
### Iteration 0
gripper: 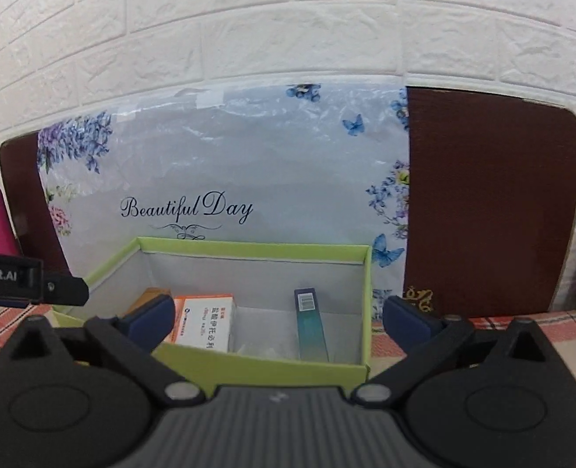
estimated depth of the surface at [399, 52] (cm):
25
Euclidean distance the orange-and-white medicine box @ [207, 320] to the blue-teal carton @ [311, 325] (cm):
10
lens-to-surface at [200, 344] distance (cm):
28

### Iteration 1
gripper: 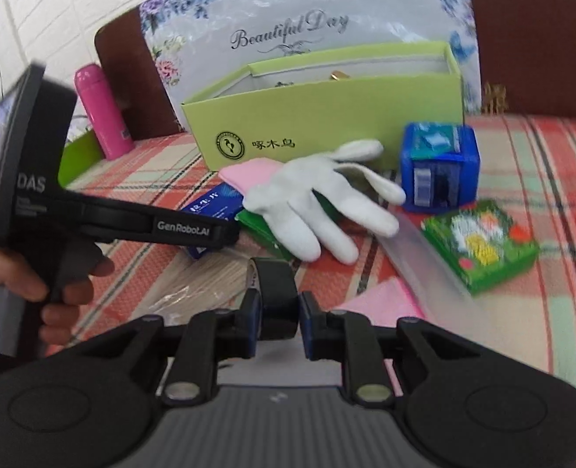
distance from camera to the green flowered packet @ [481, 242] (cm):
17
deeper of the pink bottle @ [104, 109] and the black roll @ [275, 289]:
pink bottle
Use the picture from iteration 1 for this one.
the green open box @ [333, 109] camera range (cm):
25
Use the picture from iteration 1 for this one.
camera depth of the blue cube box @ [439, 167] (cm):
20
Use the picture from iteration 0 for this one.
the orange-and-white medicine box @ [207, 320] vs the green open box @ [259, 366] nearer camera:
green open box
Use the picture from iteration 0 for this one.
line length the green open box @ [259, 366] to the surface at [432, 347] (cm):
14
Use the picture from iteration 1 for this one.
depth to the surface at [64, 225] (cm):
13
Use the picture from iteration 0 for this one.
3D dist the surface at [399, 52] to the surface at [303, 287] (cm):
25
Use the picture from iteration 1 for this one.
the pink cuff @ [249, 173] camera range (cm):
28
